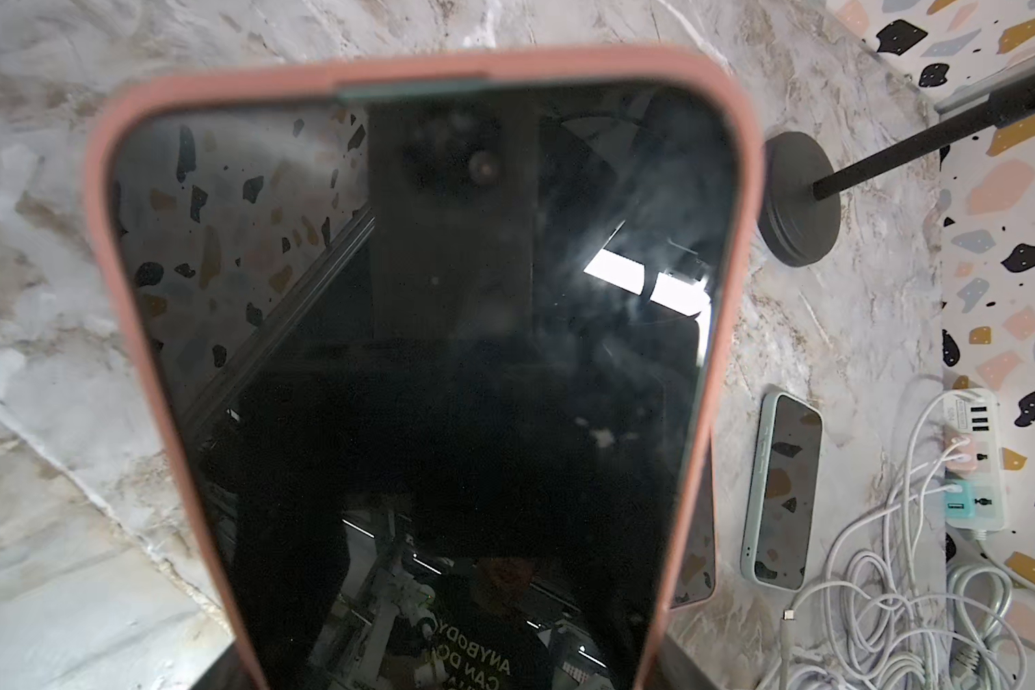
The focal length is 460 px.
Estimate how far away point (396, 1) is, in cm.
26.3
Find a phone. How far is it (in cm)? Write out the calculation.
Position in the image: (783, 483)
Edges: (770, 585), (794, 397)
Apparent span = √((794 − 770)² + (585 − 397)²) = 190 px
Real span ≈ 14.8 cm
Distance from the camera = focal length × real span ÷ apparent span = 460 × 14.8 ÷ 190 = 35.8 cm
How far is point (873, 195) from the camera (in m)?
0.493
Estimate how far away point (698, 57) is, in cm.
37.7
